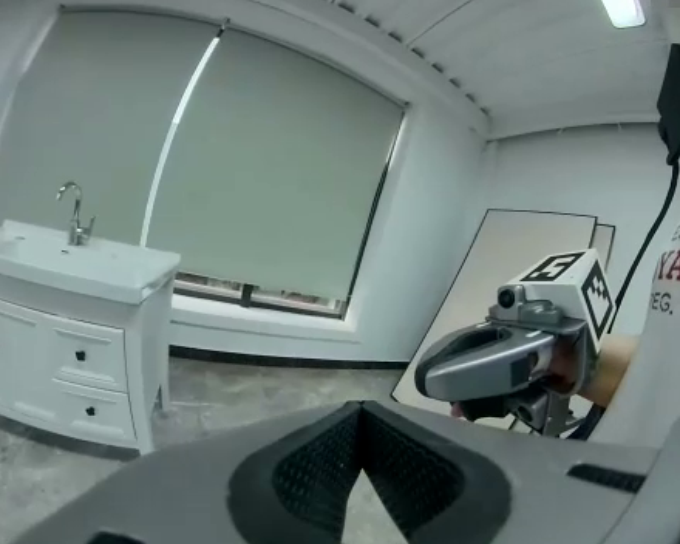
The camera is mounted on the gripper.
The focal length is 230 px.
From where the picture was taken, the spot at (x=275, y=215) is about 6 feet away.
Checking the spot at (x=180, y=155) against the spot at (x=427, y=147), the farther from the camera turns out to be the spot at (x=427, y=147).
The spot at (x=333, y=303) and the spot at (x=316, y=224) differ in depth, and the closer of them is the spot at (x=316, y=224).
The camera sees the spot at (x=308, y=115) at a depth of 6 feet.
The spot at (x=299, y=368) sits 6 feet from the camera.
